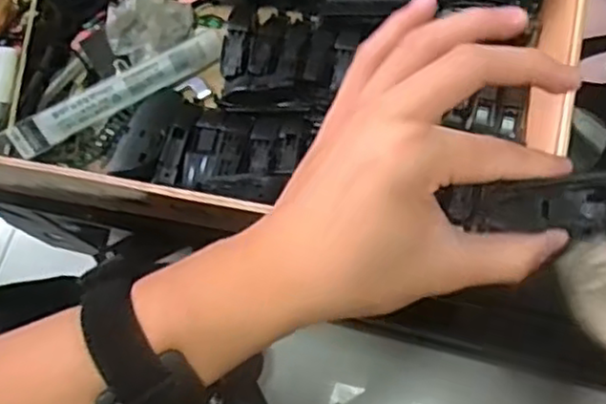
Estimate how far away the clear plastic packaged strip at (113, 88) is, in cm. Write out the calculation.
Opposite edges: (4, 151), (224, 37)
Actual size ≈ 18.2 cm
Apparent size = sqrt((224 - 4)^2 + (151 - 37)^2) = 248 px
Focal length ≈ 690 px
Depth = focal length * actual size / apparent size = 690 * 18.2 / 248 = 50.6 cm
